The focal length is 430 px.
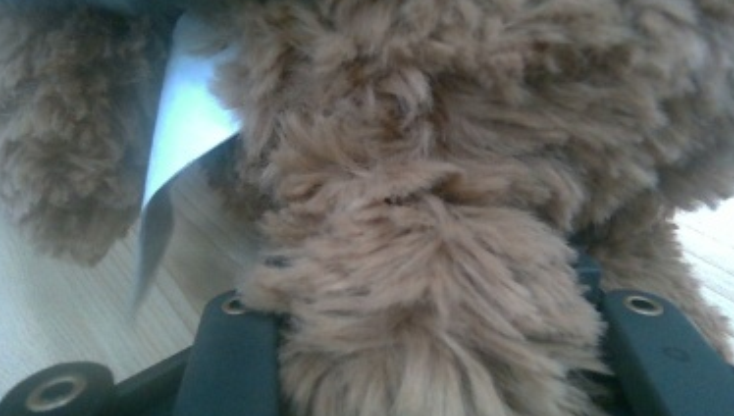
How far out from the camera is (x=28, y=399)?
0.06 m

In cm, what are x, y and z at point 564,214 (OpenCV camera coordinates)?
(3.4, 0.1, 7.2)

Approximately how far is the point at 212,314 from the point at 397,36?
2.19 inches

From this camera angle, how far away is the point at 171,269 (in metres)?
0.16

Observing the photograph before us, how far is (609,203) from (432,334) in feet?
0.14

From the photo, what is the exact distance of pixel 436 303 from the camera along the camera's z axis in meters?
0.06

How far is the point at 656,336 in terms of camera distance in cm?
6.3

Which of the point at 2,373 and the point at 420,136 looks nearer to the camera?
the point at 420,136

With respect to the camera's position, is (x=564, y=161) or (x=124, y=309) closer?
(x=564, y=161)

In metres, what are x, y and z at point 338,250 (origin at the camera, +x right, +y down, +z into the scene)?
(-0.005, 0.007, 0.070)

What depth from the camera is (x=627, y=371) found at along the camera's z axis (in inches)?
2.38

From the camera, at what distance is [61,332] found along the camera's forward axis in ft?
0.46

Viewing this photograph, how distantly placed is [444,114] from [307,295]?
0.04 m

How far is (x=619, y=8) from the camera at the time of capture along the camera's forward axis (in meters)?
0.06

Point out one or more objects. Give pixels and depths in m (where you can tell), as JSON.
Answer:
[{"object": "plush toy", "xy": [424, 297], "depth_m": 0.064}, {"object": "white tag", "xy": [183, 120]}]

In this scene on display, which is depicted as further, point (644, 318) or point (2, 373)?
point (2, 373)

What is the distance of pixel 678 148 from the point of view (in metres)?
0.07

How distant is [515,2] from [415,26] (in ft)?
0.05
